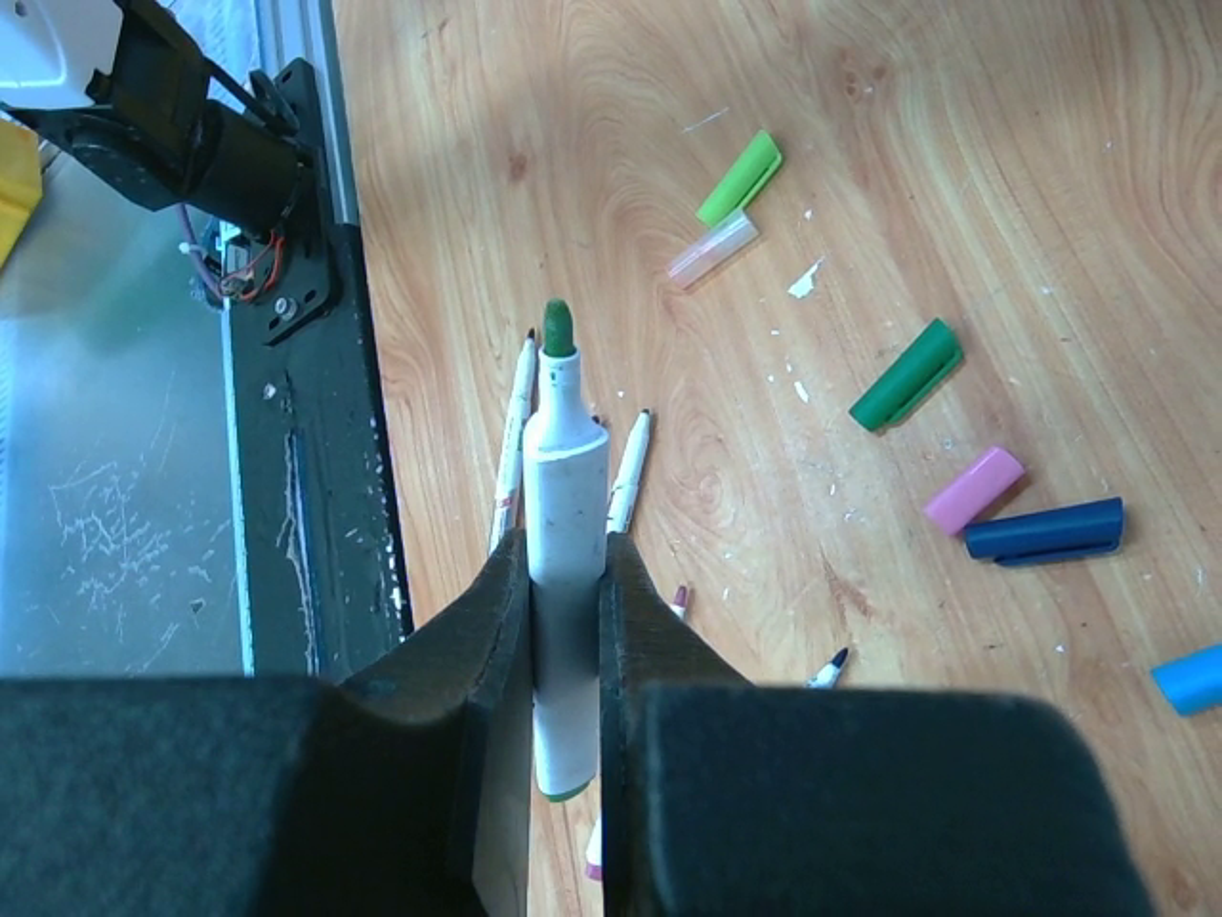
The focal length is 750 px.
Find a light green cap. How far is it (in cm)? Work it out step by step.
Position in the image: (760, 157)
Edges: (709, 227), (774, 142)
Size in the image = sqrt((774 - 709)**2 + (227 - 142)**2) = 107 px
Actual size ~ 4.0 cm
Depth = focal length * actual size / size in the image = 750 * 4.0 / 107 = 28.0 cm
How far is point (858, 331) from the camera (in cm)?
26.6
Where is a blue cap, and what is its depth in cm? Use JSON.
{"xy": [1083, 530], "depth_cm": 20.9}
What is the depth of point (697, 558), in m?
0.284
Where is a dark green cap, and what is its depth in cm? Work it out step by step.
Position in the image: (936, 352)
Edges: (862, 425), (953, 334)
Size in the image = sqrt((953 - 862)**2 + (425 - 334)**2) = 129 px
Actual size ~ 4.0 cm
Depth = focal length * actual size / size in the image = 750 * 4.0 / 129 = 23.3 cm
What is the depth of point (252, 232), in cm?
46.6
